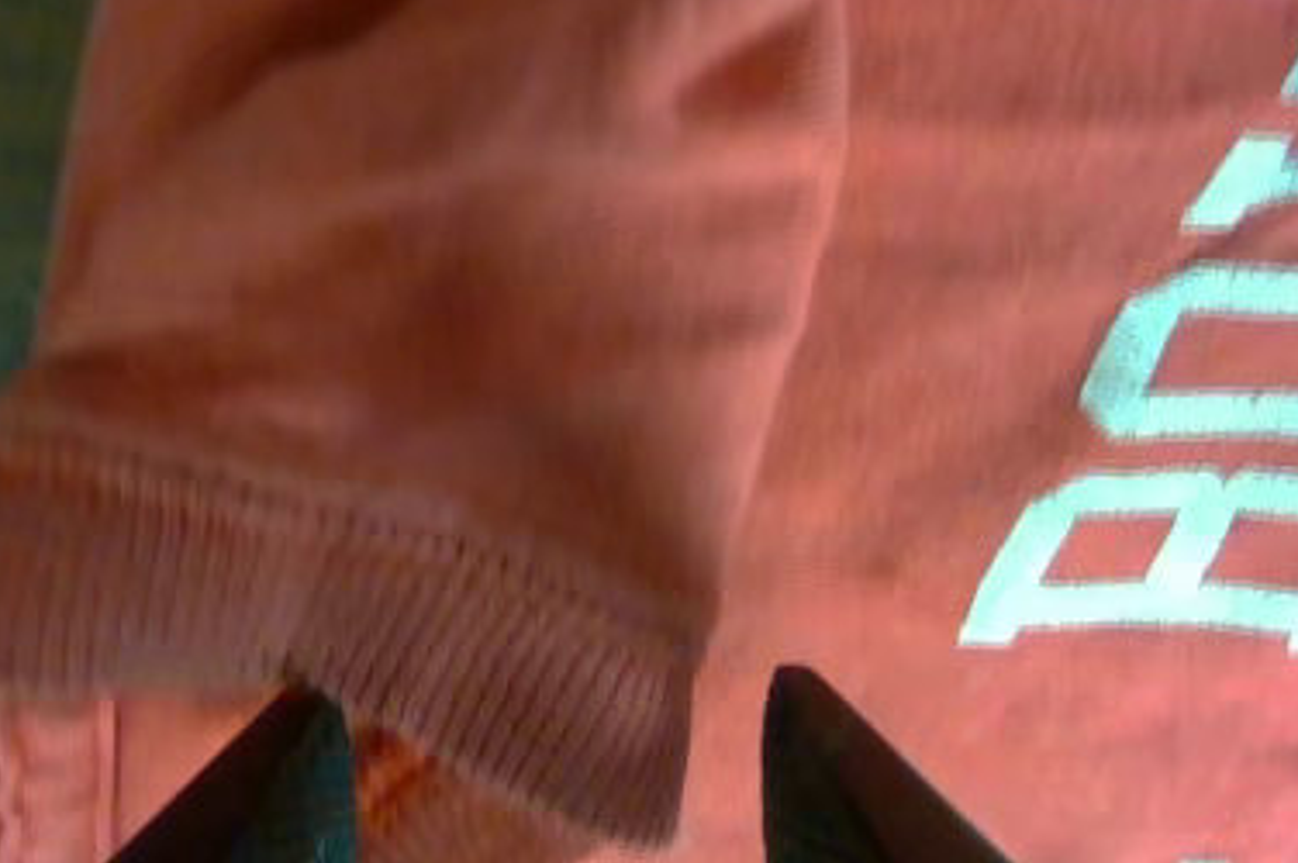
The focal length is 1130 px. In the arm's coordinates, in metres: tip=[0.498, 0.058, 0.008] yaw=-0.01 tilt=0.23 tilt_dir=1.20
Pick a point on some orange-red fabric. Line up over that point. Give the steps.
Orange-red fabric: at (695, 50)
Where the gripper would land: (554, 726)
Offset right in the image ≈ 0.010 m
Offset up in the image ≈ 0.055 m
Image right, in the arm's axes = (cos(yaw), sin(yaw)) = (cos(-0.01), sin(-0.01)) = (1.000, -0.010)
Image up, in the arm's axes = (-sin(yaw), cos(yaw)) = (0.010, 1.000)
Move = offset right · image right + offset up · image up = 0.010 · (1.000, -0.010) + 0.055 · (0.010, 1.000) = (0.011, 0.055) m
Target = tip + move = (0.498, 0.058) + (0.011, 0.055) = (0.509, 0.113) m
Length of the move = √(0.011² + 0.055²) = 0.056 m
Lined up to begin with (within 0.02 m)? 0.056 ≥ 0.02, so no
